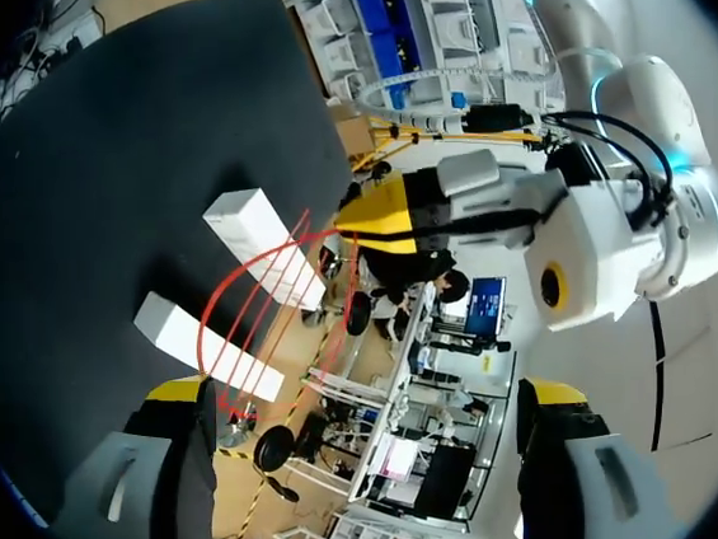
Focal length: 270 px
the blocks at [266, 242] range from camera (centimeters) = 42
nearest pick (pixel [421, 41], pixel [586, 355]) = pixel [421, 41]
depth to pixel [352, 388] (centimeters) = 198
